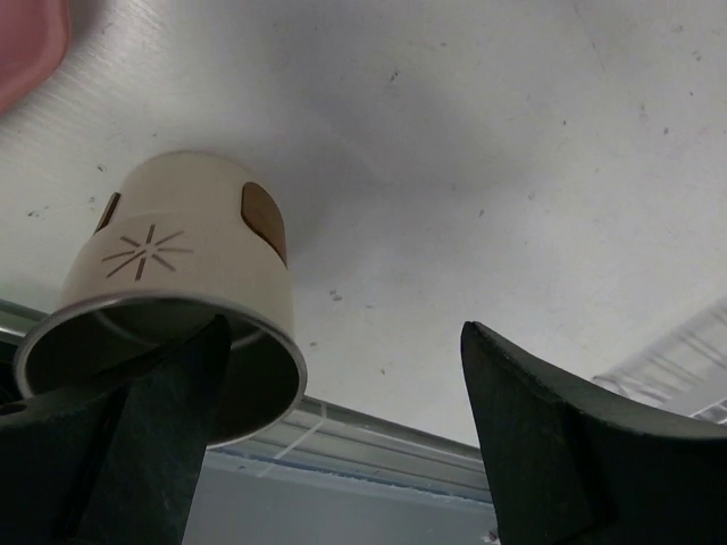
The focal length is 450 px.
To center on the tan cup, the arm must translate left.
